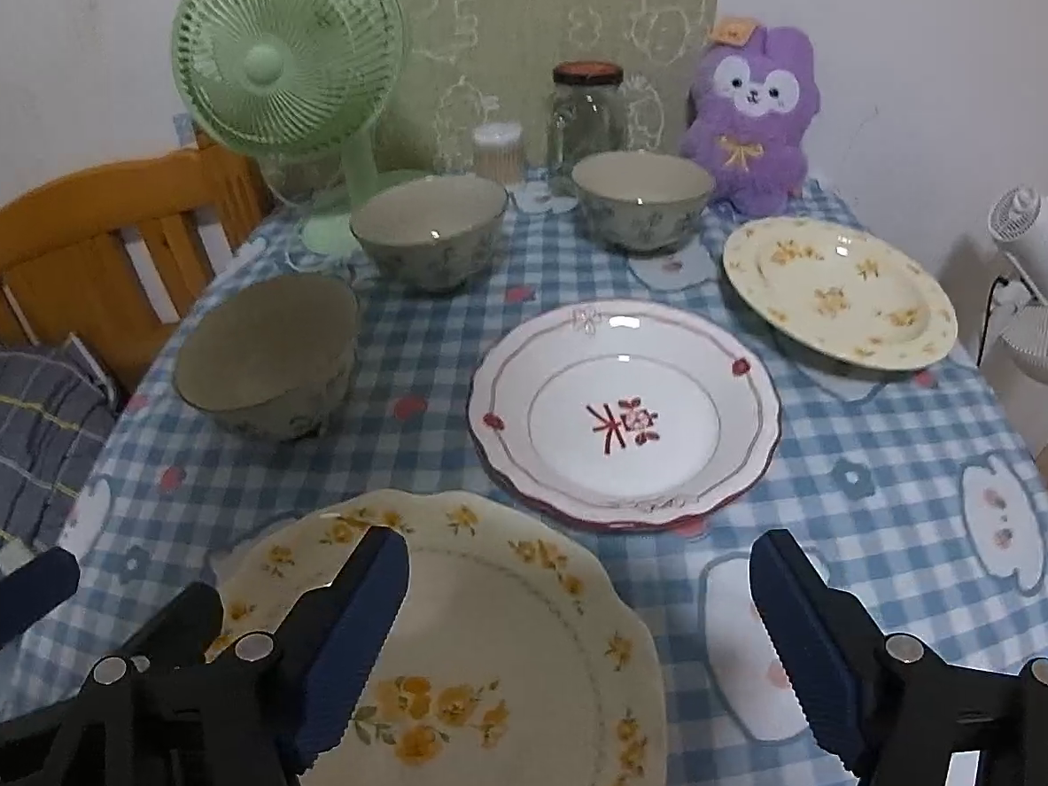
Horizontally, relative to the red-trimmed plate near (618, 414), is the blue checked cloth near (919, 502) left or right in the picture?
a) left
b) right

b

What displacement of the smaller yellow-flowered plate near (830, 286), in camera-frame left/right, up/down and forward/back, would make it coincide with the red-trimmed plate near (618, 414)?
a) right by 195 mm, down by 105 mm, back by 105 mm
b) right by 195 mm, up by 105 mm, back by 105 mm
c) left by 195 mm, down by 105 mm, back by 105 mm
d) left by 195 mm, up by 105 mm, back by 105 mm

c

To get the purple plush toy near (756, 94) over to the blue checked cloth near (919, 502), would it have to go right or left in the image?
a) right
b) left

a

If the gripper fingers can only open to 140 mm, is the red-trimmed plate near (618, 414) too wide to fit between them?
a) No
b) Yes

b

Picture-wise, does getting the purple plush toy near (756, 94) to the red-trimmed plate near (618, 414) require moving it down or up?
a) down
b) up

a

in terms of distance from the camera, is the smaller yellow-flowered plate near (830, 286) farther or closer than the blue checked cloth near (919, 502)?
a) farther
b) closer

a

